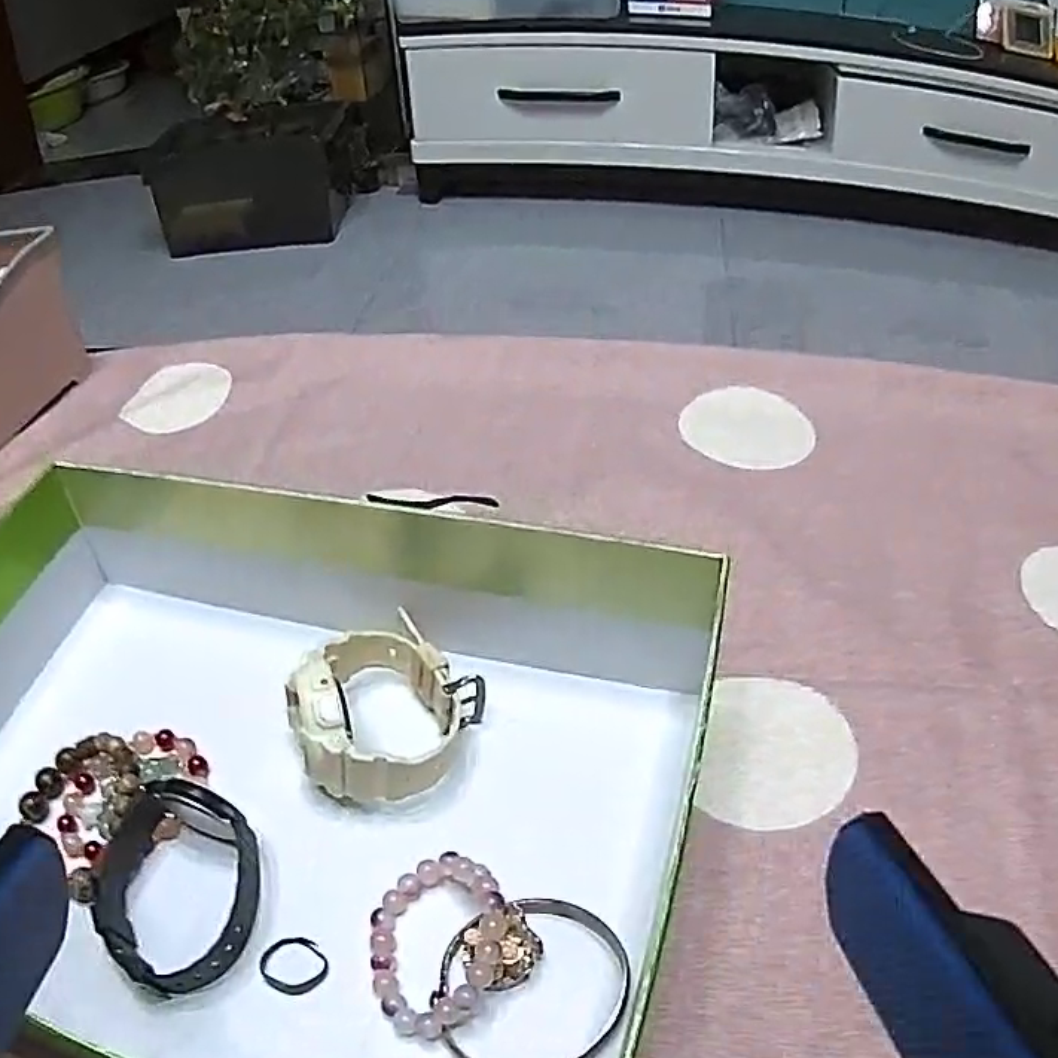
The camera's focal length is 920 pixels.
how far is the green-rimmed box near (122,603) from the cream watch near (337,765) in real life
In meters, please. Return JSON.
Answer: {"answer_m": 0.158}
the cream watch how wide
In meters, please. Return JSON.
Answer: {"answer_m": 0.061}
Distance of the cream watch from the lens, in meters? Return JSON.
Answer: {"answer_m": 0.297}
What is the distance between the camera and the green-rimmed box, in meters? Return JSON.
Answer: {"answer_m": 0.398}
